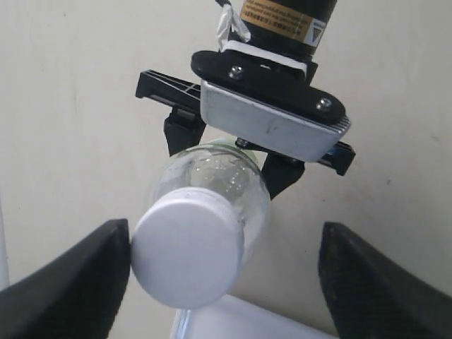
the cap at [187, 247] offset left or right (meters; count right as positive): -0.014
